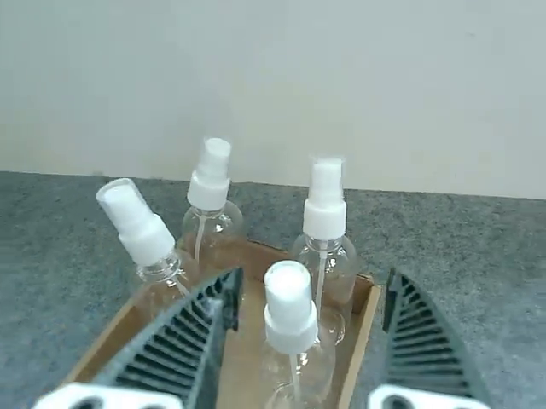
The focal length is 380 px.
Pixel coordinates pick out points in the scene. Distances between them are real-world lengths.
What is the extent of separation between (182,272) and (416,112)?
23.8cm

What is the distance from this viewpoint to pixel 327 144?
1.189 ft

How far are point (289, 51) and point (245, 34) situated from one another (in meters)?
0.037

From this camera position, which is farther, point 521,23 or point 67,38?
point 67,38

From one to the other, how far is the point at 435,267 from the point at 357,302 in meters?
0.086

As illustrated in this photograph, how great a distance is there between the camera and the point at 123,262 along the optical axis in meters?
0.334

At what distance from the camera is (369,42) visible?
0.971 feet

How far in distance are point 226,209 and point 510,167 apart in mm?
274

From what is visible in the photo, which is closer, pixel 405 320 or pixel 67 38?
pixel 405 320

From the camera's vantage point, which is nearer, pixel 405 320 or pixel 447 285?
pixel 405 320

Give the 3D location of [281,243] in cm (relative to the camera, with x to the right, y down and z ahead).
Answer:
(0.0, 3.4, 34.2)

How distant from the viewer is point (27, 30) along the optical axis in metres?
0.324

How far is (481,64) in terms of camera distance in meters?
0.297

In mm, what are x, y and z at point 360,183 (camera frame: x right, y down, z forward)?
(79, -22, 388)

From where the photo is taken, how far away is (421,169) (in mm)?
368

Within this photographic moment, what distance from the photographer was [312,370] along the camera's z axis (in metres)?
0.177

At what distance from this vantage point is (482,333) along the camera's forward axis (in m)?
0.276

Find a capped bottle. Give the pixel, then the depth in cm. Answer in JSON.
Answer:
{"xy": [289, 319], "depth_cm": 15.1}
